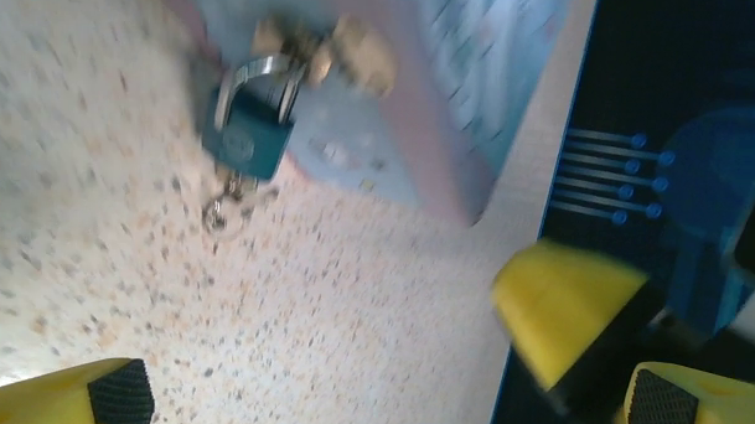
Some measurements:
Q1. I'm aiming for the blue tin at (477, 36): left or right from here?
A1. Right

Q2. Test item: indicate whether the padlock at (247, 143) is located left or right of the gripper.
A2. Left

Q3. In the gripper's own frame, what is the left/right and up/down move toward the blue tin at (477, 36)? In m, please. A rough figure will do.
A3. Right by 0.03 m; up by 0.05 m

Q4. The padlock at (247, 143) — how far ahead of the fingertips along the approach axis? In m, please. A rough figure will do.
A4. Approx. 0.07 m

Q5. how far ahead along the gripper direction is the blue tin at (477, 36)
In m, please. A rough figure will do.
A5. Approx. 0.08 m

